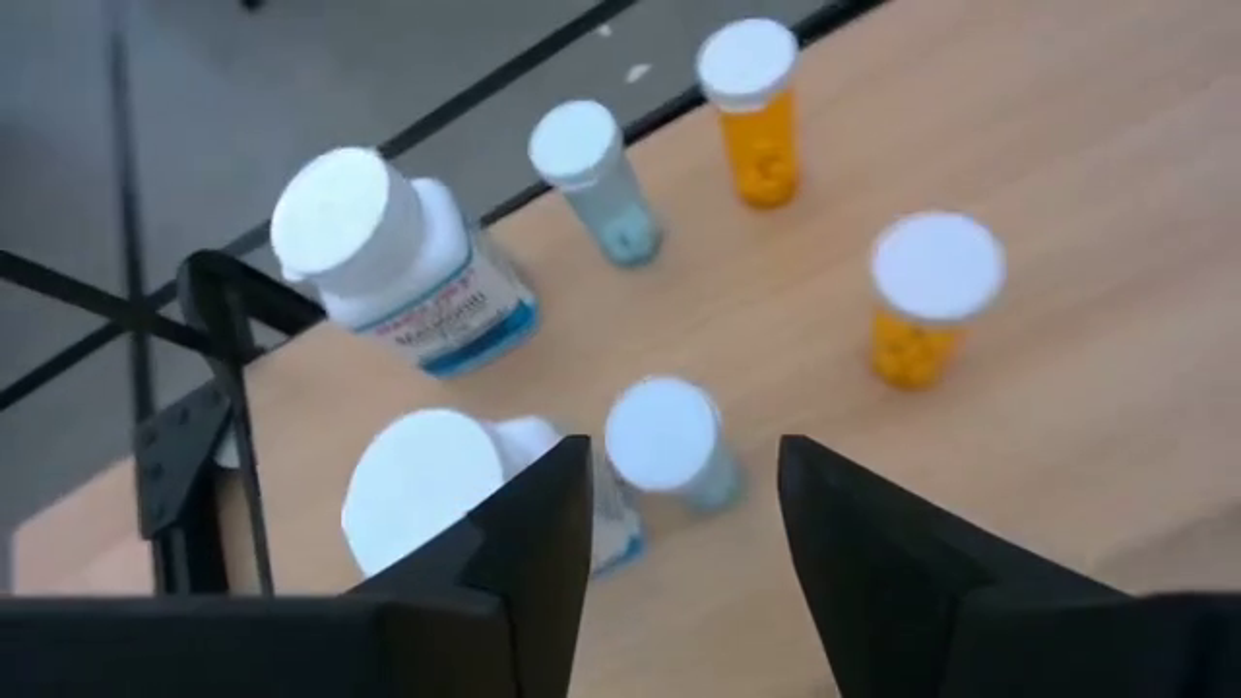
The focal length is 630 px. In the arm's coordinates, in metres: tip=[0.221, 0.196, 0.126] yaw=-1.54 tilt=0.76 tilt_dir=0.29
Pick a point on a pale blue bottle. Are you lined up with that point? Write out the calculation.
Pale blue bottle: pixel (668, 444)
Where the gripper would land, going straight down: (732, 523)
Error right in the image ≈ -0.009 m
Error up in the image ≈ 0.012 m
Image right, in the arm's axes = (cos(yaw), sin(yaw)) = (cos(-1.54), sin(-1.54)) = (0.031, -1.000)
Image up, in the arm's axes = (-sin(yaw), cos(yaw)) = (1.000, 0.031)
Move = error right * image right + error up * image up = -0.009 * (0.031, -1.000) + 0.012 * (1.000, 0.031) = (0.012, 0.009) m
Target = tip + move = (0.221, 0.196) + (0.012, 0.009) = (0.233, 0.205) m
Length of the move = sqrt(0.012^2 + 0.009^2) = 0.015 m
Lined up (within 0.02 m)? 0.015 < 0.02, so yes
